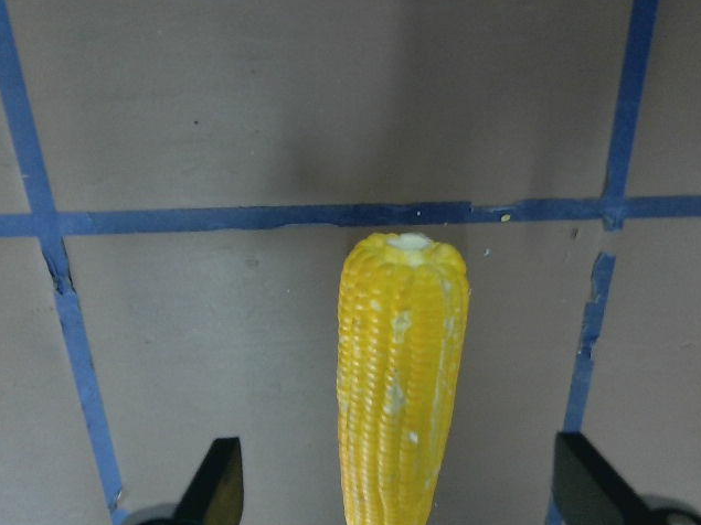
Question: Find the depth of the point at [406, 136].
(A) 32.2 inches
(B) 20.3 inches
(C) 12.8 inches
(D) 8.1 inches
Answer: D

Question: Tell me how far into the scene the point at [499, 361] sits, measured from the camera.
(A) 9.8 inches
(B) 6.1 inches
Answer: A

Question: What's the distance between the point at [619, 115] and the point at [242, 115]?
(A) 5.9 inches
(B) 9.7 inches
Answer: A

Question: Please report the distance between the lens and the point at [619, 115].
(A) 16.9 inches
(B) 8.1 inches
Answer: B

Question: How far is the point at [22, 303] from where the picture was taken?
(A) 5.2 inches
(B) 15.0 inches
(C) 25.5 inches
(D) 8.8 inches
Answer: D

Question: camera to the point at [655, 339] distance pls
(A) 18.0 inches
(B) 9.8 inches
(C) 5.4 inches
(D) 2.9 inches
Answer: B

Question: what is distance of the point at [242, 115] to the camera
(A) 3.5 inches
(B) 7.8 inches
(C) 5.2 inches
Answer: B

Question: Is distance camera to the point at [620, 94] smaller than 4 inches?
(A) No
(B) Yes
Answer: A

